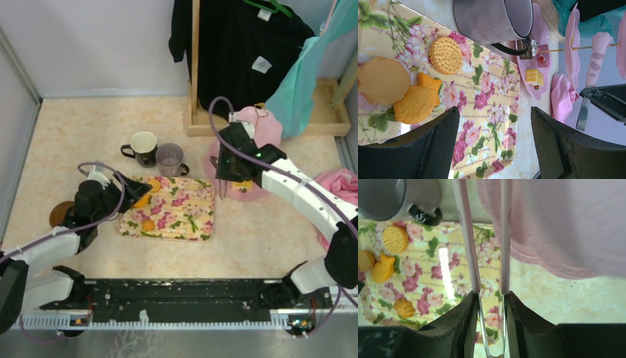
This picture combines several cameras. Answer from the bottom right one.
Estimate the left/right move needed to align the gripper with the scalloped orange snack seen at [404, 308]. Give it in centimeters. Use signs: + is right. -17.8
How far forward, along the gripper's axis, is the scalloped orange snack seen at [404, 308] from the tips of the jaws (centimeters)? 8.1
